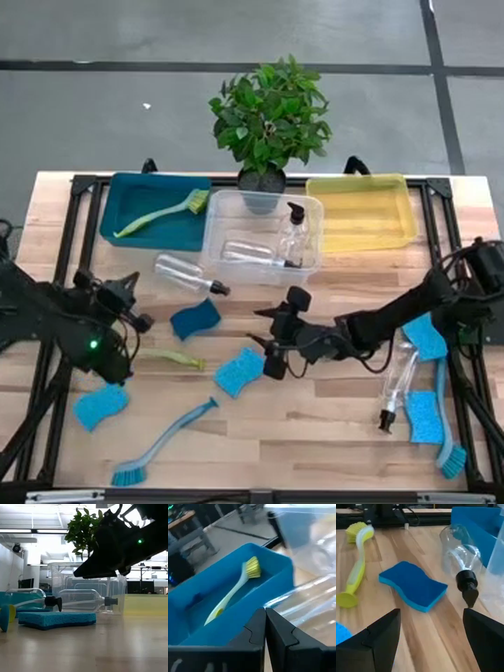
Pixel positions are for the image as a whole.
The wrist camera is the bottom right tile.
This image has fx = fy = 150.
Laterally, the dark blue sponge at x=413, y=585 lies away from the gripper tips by 23 mm to the left.
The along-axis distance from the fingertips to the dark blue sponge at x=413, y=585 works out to 141 mm.
